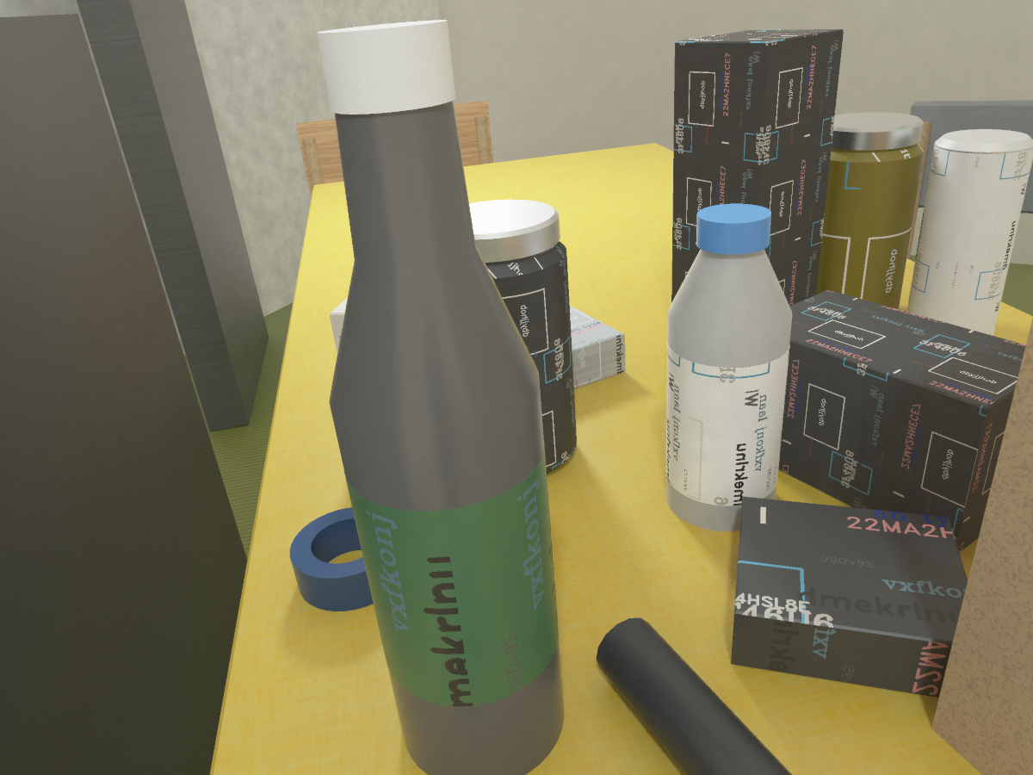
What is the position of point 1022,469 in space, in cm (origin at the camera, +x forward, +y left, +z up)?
(20.7, -13.6, -2.2)

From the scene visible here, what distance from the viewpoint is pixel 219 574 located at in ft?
4.012

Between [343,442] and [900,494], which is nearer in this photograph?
[343,442]

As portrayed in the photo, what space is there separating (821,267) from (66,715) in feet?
2.398

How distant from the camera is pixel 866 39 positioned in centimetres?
281.5

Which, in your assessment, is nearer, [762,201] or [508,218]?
[508,218]

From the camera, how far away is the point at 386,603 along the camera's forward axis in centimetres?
23.0

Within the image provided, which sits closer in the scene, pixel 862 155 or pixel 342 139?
pixel 342 139

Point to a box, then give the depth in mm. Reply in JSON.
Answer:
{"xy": [757, 141], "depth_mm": 450}

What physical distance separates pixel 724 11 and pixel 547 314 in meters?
3.109

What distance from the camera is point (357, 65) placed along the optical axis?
169 mm

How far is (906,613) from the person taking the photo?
0.275m

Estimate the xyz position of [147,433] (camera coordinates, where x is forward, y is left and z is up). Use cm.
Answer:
(100.4, 48.1, -6.0)

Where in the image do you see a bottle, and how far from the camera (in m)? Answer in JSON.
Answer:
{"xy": [439, 423], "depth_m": 0.194}

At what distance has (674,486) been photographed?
0.373 meters

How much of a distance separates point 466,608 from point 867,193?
415 mm

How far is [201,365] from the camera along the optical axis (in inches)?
84.18

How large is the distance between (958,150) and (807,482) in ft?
0.745

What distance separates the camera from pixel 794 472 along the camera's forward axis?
0.396 m
